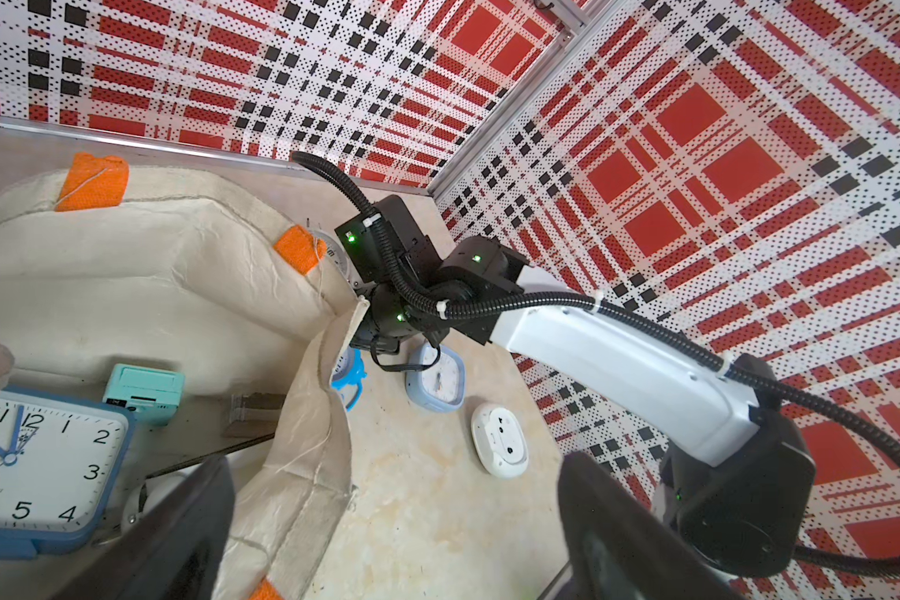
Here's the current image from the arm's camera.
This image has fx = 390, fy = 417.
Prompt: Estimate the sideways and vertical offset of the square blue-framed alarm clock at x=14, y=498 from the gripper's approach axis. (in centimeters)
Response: left: 28.6, then down: 19.6

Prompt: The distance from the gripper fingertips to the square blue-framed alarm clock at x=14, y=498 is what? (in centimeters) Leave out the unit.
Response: 36.8

